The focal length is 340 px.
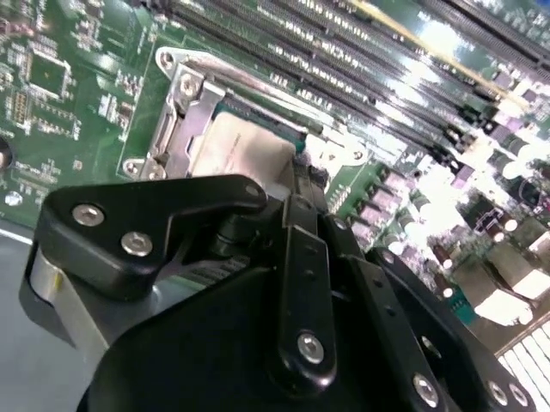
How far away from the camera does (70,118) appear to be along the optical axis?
15.6cm

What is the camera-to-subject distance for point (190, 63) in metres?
0.14

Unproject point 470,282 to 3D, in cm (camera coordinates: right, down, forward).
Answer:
(10.7, 4.3, 18.3)

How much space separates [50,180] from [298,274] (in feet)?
0.51

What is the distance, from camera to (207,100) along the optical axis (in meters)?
0.14

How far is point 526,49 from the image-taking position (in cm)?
12.8

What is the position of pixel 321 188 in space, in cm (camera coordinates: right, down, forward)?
(2.1, -0.7, 15.1)

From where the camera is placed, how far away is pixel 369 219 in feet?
0.56

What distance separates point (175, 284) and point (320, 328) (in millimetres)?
153

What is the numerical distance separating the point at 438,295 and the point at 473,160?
0.10 meters

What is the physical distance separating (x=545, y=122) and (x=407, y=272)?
10.5 centimetres

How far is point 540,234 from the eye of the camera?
166 millimetres

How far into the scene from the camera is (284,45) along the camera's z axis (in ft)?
0.45

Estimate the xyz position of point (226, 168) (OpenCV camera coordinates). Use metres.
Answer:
(-0.022, -0.016, 0.158)

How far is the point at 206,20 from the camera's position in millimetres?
132

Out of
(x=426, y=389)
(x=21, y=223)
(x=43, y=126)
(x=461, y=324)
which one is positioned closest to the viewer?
(x=426, y=389)

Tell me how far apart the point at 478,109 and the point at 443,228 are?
66 mm

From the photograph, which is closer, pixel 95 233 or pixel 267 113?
pixel 95 233

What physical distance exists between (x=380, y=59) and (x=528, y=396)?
0.12 metres

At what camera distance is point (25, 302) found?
80 millimetres

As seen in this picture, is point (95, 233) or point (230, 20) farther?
point (230, 20)

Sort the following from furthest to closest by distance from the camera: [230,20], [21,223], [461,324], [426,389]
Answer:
1. [21,223]
2. [230,20]
3. [461,324]
4. [426,389]
